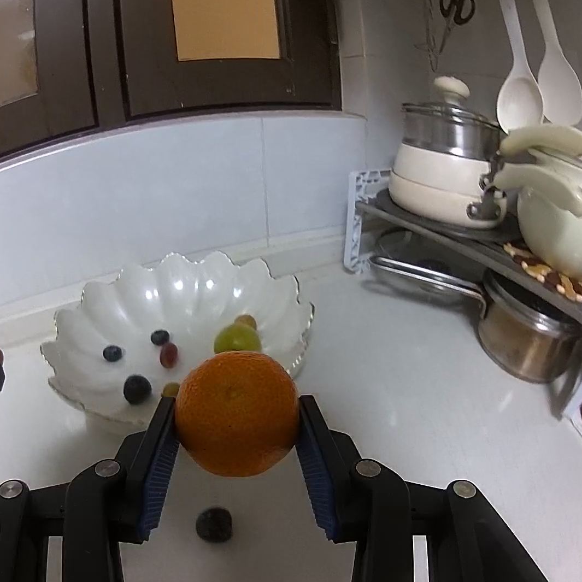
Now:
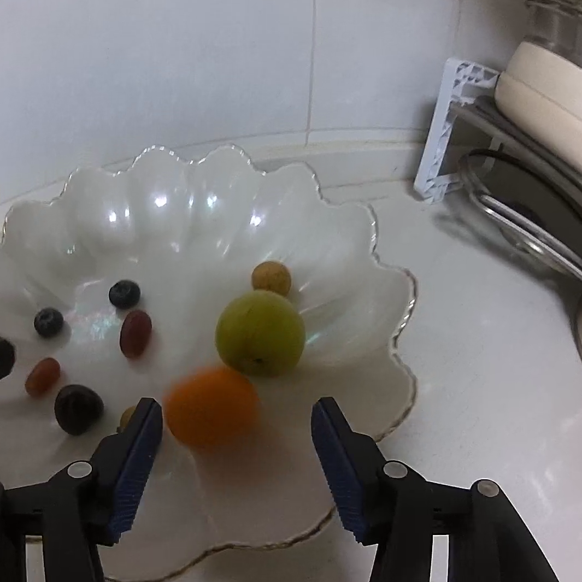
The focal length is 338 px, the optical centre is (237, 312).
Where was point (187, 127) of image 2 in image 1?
[192, 240]
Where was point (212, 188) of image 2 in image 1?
[210, 277]
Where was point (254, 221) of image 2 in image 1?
[235, 294]
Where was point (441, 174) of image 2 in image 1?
[362, 253]
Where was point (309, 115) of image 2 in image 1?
[267, 226]
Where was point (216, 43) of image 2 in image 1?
[207, 187]
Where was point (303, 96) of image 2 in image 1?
[262, 215]
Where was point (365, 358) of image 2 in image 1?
[291, 347]
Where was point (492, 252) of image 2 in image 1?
[405, 297]
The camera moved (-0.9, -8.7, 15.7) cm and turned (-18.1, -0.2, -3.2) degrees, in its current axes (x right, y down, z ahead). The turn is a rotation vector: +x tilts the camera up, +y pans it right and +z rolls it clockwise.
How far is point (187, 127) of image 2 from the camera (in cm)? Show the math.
Match in image 1: (192, 240)
Lens distortion: too large to triangulate
Depth ≈ 25.6 cm
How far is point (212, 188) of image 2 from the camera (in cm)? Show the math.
Match in image 1: (210, 277)
Lens distortion: too large to triangulate
Depth ≈ 25.0 cm
